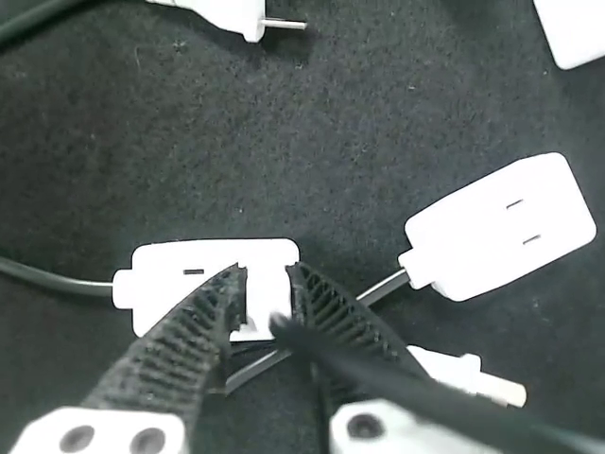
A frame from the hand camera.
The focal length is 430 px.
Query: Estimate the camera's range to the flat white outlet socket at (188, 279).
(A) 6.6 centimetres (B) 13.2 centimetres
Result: (B)
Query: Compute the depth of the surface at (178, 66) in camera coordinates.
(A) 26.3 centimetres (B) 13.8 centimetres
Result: (B)
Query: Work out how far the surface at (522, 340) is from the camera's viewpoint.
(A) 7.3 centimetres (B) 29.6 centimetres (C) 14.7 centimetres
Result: (C)
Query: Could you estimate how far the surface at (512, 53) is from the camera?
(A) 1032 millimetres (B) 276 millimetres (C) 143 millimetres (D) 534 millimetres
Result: (C)
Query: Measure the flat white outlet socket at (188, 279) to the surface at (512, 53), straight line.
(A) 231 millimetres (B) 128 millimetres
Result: (B)
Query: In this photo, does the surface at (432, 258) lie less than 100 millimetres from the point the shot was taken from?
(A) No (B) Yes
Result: (A)
